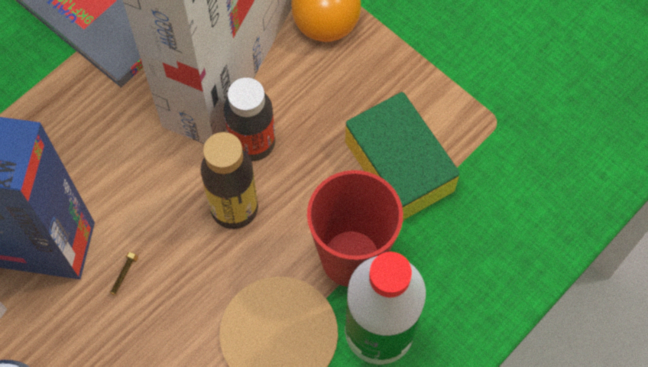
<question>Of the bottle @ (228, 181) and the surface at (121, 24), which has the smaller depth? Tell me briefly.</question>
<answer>The bottle @ (228, 181), by the look of it.</answer>
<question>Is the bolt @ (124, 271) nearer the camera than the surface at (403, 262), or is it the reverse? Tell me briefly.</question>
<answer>the surface at (403, 262)</answer>
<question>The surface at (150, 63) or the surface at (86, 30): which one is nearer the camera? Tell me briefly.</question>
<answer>The surface at (150, 63) is nearer.</answer>
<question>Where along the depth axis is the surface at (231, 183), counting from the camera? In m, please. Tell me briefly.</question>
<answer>Around 0.838 meters.</answer>
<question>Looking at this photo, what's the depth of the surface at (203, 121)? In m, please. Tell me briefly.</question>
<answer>I'd estimate 0.906 meters.</answer>
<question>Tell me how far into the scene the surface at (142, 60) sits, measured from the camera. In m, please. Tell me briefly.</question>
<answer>0.848 meters or so.</answer>
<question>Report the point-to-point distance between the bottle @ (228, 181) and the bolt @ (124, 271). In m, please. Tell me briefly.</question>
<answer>My estimate is 0.137 meters.</answer>
